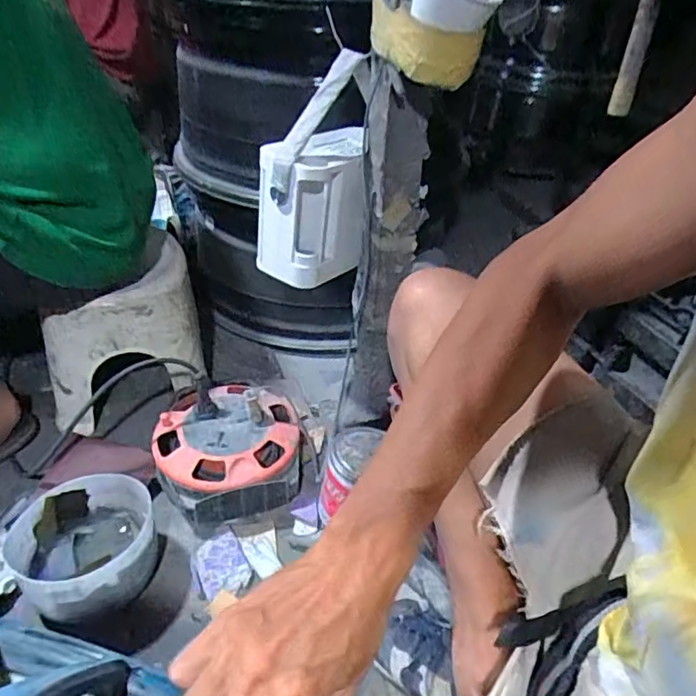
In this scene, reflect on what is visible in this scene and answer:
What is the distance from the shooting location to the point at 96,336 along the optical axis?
812 mm

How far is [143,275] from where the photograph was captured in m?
0.82

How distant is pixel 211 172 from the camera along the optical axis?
0.92 m

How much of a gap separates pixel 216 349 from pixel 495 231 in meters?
0.90

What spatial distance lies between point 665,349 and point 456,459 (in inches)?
16.11

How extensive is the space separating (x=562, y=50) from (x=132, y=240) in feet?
4.09

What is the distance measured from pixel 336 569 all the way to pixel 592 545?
0.21 metres

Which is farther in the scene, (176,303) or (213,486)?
(176,303)

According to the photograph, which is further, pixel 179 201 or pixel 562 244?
pixel 179 201

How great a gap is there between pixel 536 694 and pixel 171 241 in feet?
2.48

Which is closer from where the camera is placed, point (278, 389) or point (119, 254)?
point (119, 254)

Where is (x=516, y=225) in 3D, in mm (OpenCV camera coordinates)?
(476, -346, 1637)

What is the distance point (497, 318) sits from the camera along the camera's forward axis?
1.231ft

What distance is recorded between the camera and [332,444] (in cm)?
74.0

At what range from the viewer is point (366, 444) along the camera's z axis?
2.455 ft

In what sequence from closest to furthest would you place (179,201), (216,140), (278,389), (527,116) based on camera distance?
(216,140) < (278,389) < (179,201) < (527,116)

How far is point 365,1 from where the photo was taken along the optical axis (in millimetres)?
792

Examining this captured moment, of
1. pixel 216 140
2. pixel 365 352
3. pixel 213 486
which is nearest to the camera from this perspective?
pixel 213 486

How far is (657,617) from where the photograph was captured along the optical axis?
11.62 inches

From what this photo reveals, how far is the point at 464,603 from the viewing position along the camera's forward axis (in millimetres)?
557

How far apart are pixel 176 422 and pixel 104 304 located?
0.19 m

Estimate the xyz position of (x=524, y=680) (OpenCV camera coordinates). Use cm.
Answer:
(13.7, 25.8, 44.9)

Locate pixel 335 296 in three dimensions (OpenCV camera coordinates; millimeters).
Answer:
(-24, -94, 1048)
